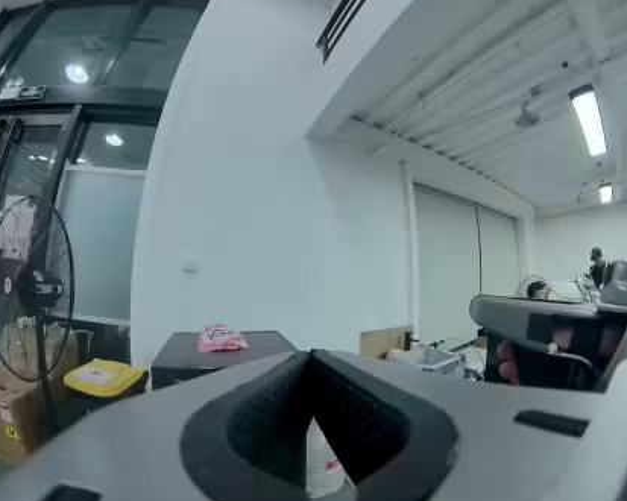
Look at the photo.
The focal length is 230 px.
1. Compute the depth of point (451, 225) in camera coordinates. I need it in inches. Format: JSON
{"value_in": 107.2}
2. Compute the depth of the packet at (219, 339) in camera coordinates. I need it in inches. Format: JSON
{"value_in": 38.3}
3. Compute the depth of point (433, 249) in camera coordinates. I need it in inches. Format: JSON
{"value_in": 99.5}
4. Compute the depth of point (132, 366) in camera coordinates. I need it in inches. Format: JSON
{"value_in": 45.2}
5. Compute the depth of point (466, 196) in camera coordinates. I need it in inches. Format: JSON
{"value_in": 110.5}
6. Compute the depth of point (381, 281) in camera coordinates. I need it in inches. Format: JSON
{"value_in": 77.6}
